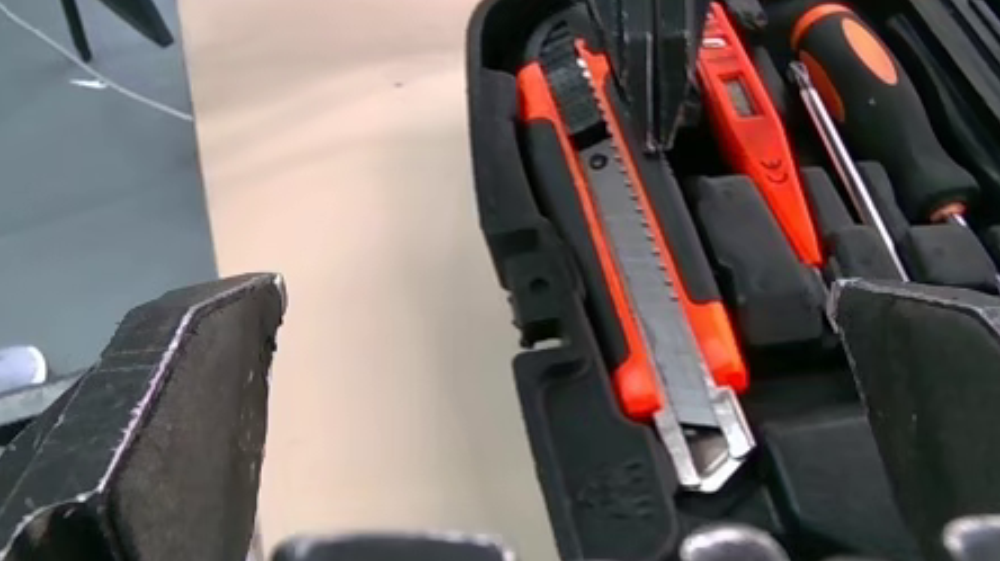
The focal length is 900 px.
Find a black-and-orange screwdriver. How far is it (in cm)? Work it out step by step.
Pixel: (875, 102)
Edge pixels: (848, 136), (916, 92)
Apparent size = sqrt((916 - 848)**2 + (136 - 92)**2) = 81 px
Physical size ~ 2.2 cm
Depth = focal length * physical size / apparent size = 900 * 2.2 / 81 = 24.4 cm
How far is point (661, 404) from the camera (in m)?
0.193
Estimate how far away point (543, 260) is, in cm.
20.9
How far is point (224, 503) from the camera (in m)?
0.079
